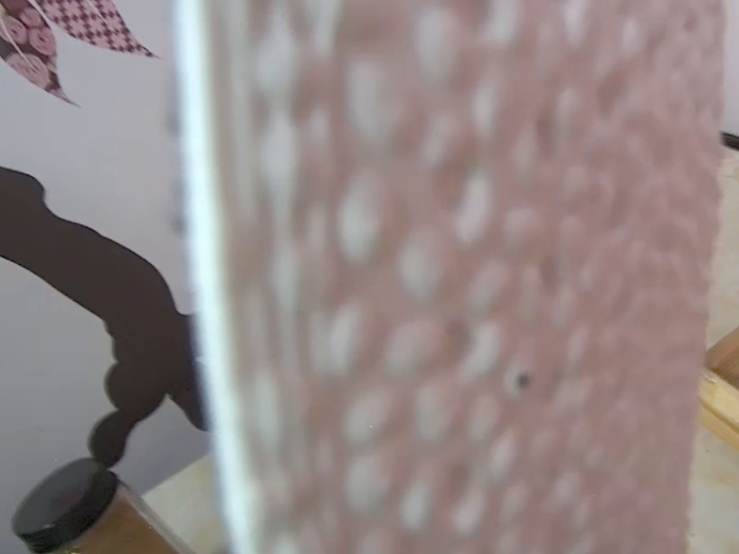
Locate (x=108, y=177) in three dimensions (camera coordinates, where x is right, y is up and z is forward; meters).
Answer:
(-0.175, 0.065, 0.495)

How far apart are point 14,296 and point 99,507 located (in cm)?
22.1

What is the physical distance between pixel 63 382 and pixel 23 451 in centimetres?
5.8

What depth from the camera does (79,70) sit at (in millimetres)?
468

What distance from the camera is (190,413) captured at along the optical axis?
1.882 ft

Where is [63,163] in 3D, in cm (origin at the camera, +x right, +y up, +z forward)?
(-19.7, 7.2, 48.5)

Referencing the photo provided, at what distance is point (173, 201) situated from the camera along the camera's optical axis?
51.2 cm

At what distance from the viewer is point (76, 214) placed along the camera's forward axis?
1.635 feet

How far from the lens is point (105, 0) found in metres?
0.457

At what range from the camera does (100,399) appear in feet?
1.800

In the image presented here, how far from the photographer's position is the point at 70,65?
0.465 metres

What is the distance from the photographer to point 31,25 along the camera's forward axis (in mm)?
452

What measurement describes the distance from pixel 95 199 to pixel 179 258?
66mm

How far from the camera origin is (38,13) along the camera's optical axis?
450 mm

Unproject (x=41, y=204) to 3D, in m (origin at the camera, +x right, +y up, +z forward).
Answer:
(-0.213, 0.045, 0.490)
